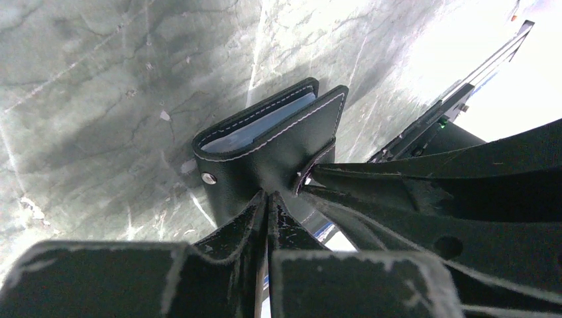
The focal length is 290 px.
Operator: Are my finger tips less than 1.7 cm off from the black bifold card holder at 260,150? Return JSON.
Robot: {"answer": false}
